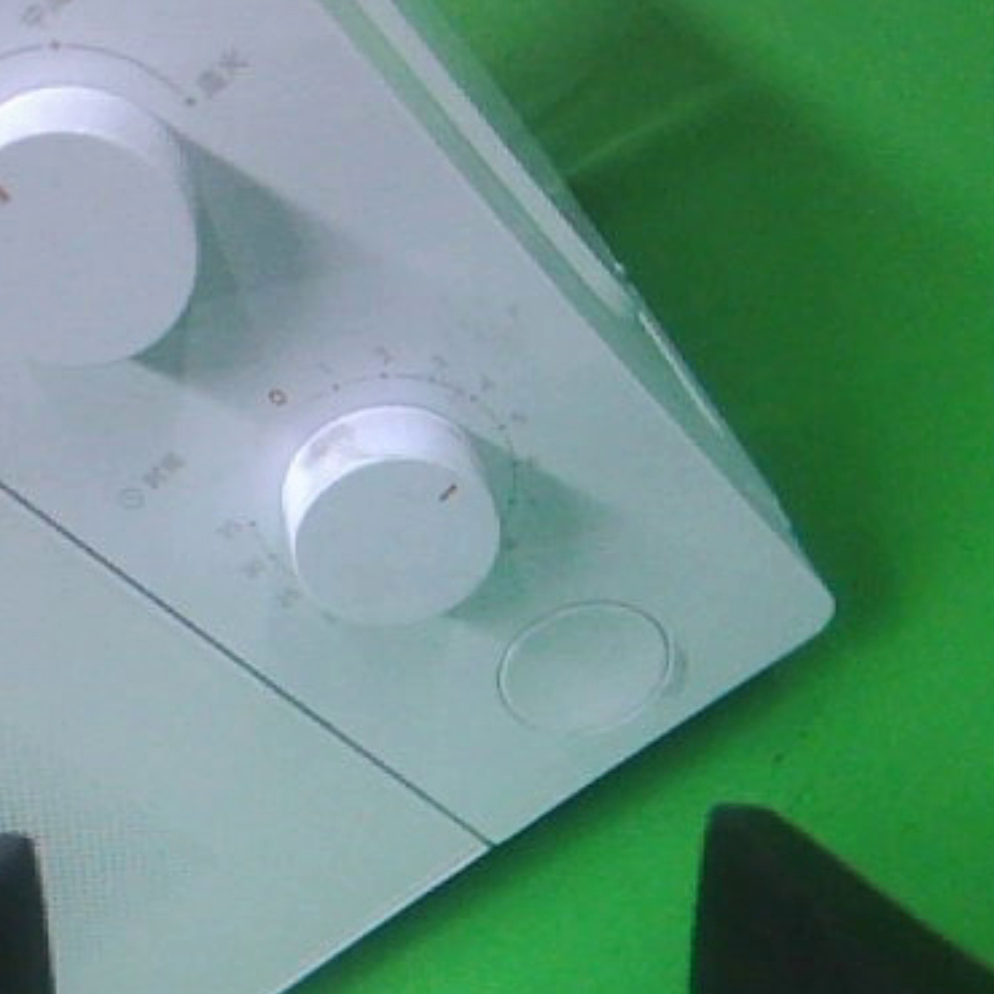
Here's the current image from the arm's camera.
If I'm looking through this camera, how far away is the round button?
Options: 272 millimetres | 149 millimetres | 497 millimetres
272 millimetres
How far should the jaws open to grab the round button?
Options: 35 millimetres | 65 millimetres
35 millimetres
